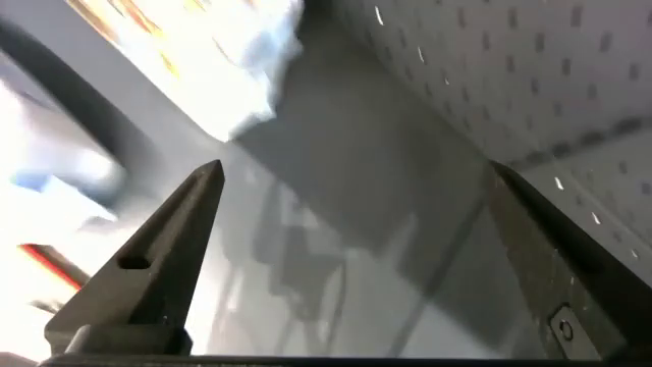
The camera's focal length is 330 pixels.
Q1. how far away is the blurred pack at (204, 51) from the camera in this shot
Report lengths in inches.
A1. About 7.0 in from the camera.

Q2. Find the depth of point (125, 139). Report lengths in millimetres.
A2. I'd say 246 mm.

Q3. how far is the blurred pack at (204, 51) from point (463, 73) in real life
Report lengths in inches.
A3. Roughly 7.9 in in a straight line.

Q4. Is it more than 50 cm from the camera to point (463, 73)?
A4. Nope

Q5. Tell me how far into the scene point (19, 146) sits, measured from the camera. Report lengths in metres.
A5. Point (19, 146) sits about 0.151 m away.

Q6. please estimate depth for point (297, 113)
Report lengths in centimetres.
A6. Close to 28.6 cm.

